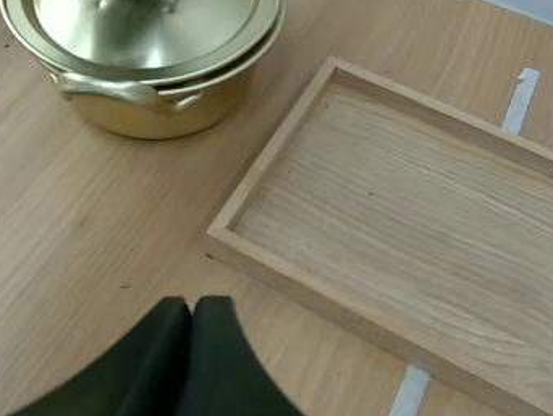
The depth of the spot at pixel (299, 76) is 43.9 centimetres.
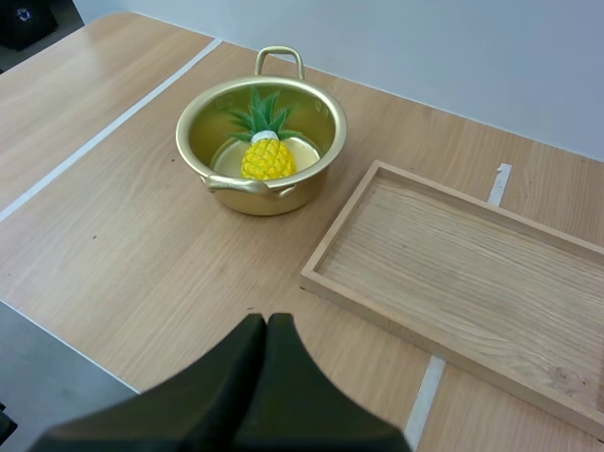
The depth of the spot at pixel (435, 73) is 47.3 centimetres.
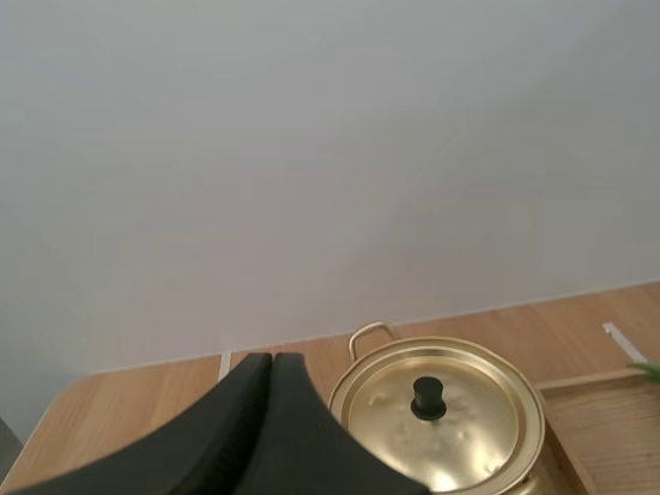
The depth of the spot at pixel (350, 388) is 40.7 centimetres.
